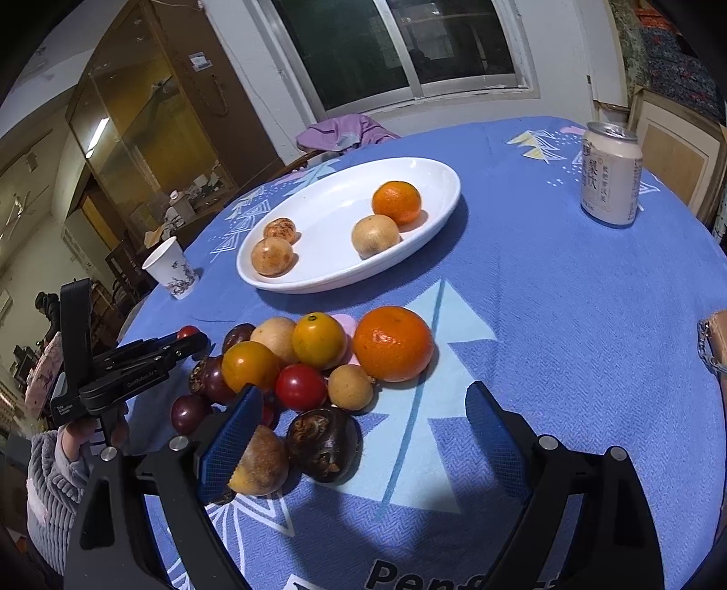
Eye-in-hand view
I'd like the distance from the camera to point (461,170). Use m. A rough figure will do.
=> 0.33
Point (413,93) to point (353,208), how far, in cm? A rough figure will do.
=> 120
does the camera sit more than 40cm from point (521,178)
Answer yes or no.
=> No
